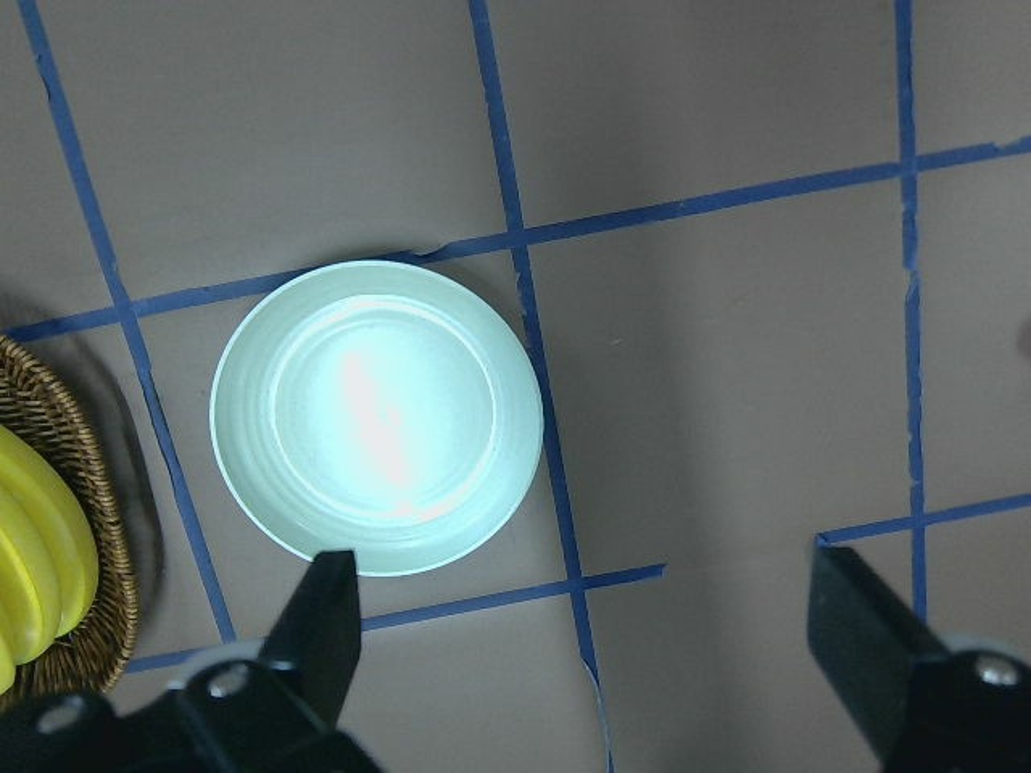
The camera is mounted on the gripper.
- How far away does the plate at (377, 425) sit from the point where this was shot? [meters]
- 0.470 m.
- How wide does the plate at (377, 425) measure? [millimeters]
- 198 mm.
